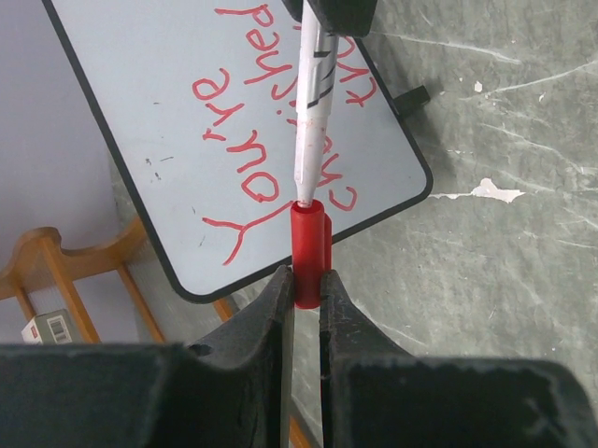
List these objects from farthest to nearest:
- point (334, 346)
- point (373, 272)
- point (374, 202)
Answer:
point (373, 272), point (374, 202), point (334, 346)

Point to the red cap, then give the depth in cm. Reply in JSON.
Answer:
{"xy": [310, 243], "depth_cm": 13.1}

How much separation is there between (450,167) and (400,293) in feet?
0.419

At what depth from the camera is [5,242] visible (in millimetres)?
569

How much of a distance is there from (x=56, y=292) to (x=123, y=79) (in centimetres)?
38.4

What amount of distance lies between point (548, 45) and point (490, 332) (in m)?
0.228

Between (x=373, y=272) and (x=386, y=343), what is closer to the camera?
(x=386, y=343)

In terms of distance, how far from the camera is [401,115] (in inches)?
12.64

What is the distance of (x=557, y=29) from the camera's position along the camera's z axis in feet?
0.869

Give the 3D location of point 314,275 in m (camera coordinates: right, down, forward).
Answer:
(0.005, 0.017, 0.131)

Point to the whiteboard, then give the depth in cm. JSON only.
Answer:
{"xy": [139, 93], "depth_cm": 28.5}

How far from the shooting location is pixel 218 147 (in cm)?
28.8

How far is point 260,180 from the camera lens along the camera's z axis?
0.289 meters

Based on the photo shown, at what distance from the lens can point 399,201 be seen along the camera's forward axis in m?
0.306

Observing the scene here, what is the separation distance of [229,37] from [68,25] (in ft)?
0.352

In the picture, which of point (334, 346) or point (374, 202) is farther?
point (374, 202)

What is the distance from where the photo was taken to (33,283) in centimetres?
53.6

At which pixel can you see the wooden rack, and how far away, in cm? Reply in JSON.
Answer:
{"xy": [27, 247], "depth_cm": 47.4}

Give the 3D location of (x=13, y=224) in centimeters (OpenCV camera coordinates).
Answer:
(-38.8, 0.1, 57.6)

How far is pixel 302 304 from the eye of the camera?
0.347ft
